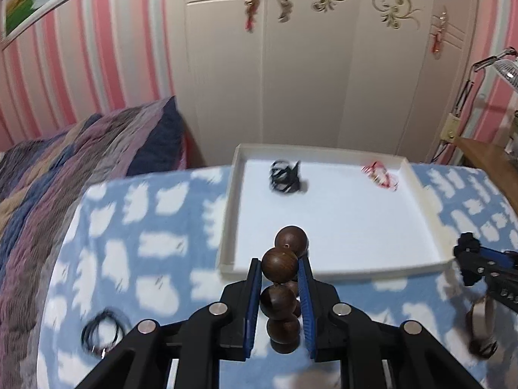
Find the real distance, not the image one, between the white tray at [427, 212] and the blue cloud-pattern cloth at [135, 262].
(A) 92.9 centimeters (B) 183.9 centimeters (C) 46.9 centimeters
C
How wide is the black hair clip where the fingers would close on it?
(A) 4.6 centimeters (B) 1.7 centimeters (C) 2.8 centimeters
A
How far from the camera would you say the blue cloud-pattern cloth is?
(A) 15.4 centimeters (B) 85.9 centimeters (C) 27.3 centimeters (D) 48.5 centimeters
C
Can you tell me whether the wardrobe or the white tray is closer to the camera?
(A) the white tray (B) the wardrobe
A
